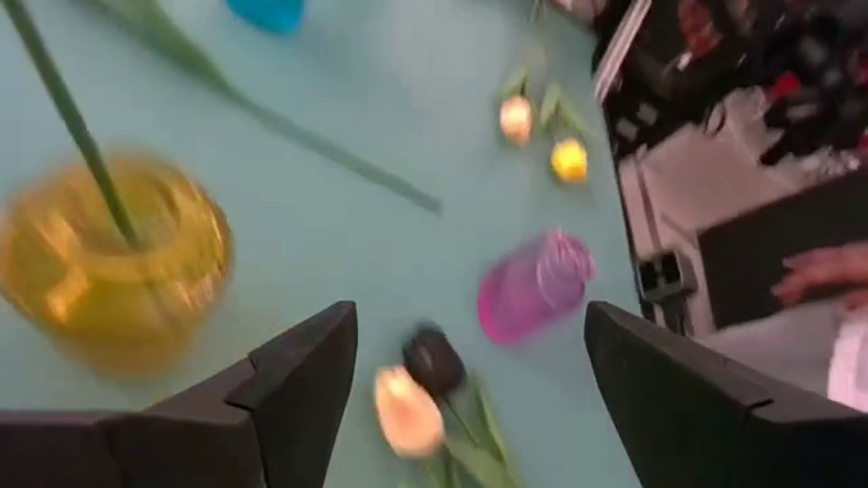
If the photo were rotated 180 degrees, which side would the stem at (118, 216) end up on, left or right?
Options: left | right
right

From the camera's view, the space between the stem at (118, 216) and the leaf at (483, 466) lies on which side of the leaf at (483, 466), left or right?
Options: right | left
left

